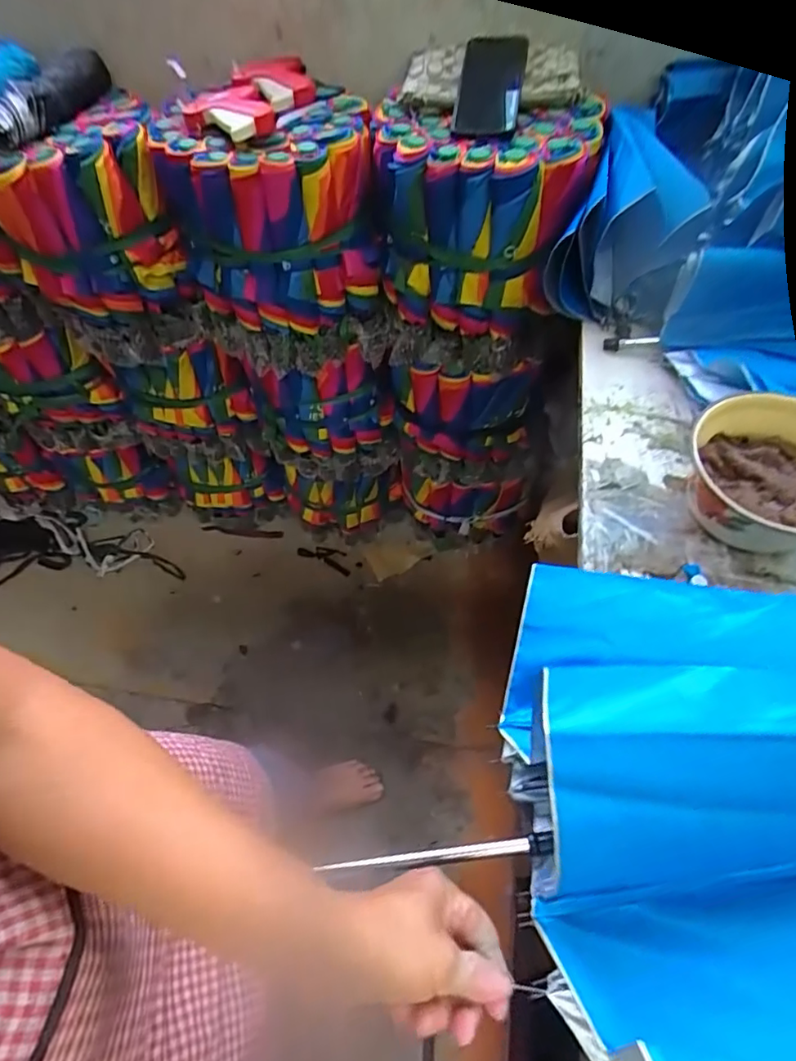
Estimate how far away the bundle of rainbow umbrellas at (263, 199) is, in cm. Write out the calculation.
Edges: (319, 97), (318, 333)
Physical size ≈ 32.8 cm
Apparent size = √((319 − 318)² + (333 − 97)²) = 236 px
Focal length ≈ 530 px
Depth = focal length × physical size ÷ apparent size = 530 × 32.8 ÷ 236 = 73.7 cm
